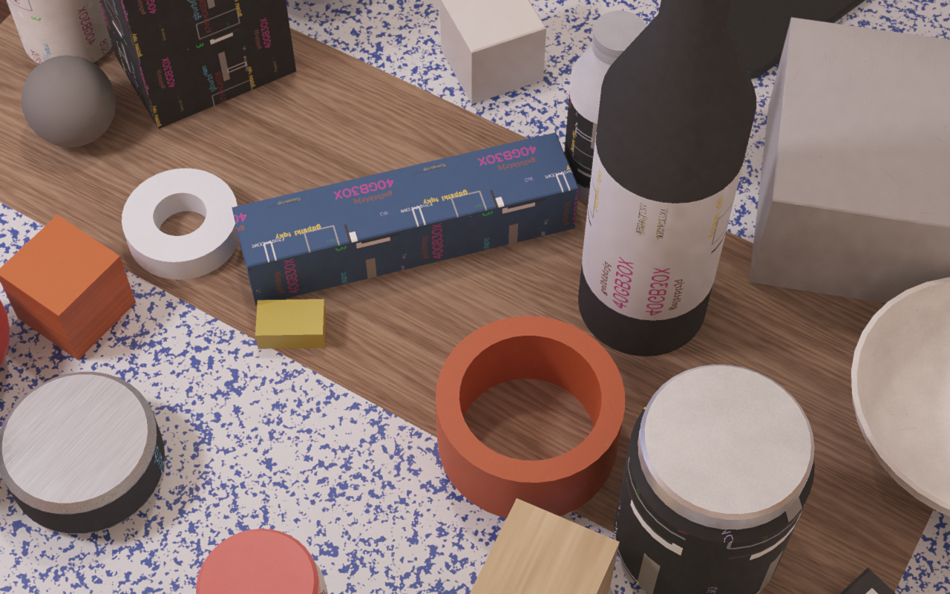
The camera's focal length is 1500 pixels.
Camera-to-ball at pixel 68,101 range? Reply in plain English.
The ball at pixel 68,101 sits 90.8 centimetres from the camera.

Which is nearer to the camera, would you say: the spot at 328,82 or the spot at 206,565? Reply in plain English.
In the comparison between the spot at 328,82 and the spot at 206,565, the closer to the camera is the spot at 206,565.

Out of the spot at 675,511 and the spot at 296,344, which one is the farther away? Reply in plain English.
Checking the spot at 675,511 against the spot at 296,344, the farther from the camera turns out to be the spot at 296,344.

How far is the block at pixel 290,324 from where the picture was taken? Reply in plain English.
Judging by eye, the block at pixel 290,324 is 86.4 centimetres from the camera.

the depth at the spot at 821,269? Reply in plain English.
The photo places the spot at 821,269 at a depth of 87.3 centimetres.

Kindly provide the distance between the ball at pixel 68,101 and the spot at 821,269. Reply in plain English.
The ball at pixel 68,101 and the spot at 821,269 sit about 45.9 centimetres from each other.

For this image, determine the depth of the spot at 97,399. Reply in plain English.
In this image, the depth of the spot at 97,399 is roughly 81.5 centimetres.

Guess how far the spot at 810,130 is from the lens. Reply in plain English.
The camera is separated from the spot at 810,130 by 85.4 centimetres.

